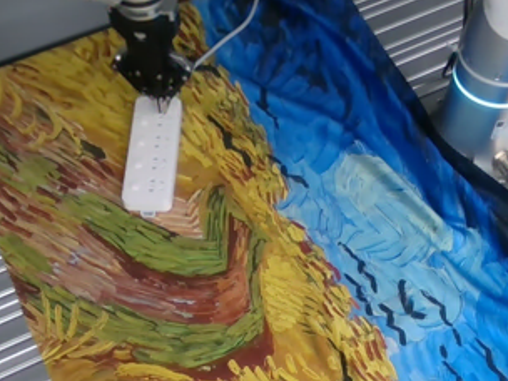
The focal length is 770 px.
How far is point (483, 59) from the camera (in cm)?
102.4
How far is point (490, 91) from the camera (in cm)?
106.0
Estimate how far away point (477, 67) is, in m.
1.04
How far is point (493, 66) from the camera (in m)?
1.02
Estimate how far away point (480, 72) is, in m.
1.04
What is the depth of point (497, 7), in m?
0.94
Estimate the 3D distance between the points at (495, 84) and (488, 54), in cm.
5.0
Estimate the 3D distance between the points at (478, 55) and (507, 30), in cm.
6.5
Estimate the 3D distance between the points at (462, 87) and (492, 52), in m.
0.09
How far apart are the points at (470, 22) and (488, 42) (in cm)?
4.5
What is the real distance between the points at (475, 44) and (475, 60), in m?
0.03
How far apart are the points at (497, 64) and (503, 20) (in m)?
0.07
